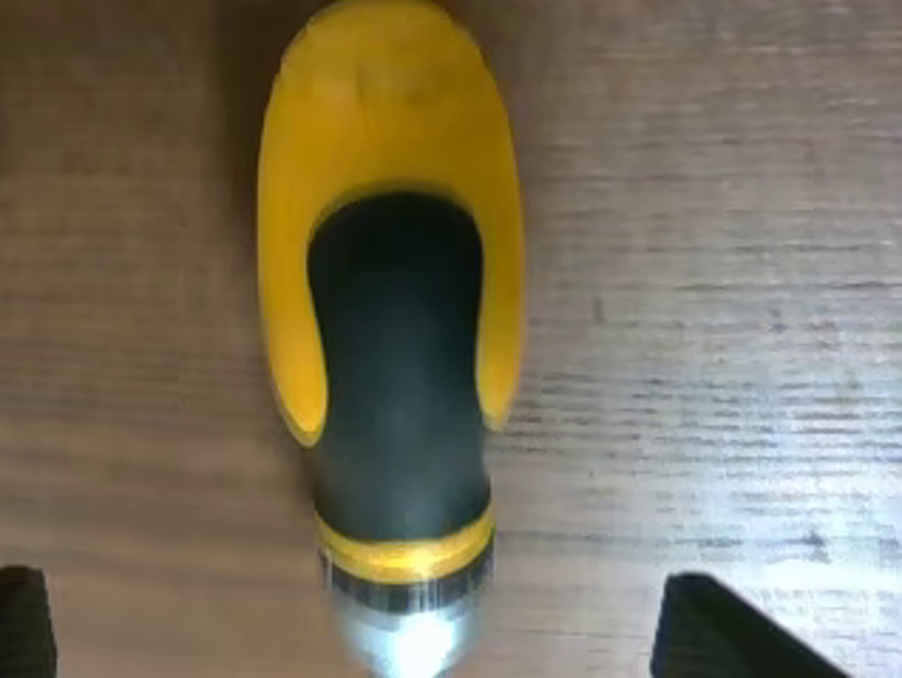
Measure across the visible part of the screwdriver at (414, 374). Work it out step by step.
Real size ≈ 2.8 cm
Edge pixels: (273, 374), (517, 374)
Apparent size = 517 − 273 = 244 px
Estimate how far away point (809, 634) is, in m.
0.142
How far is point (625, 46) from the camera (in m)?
0.111
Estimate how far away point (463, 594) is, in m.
0.120
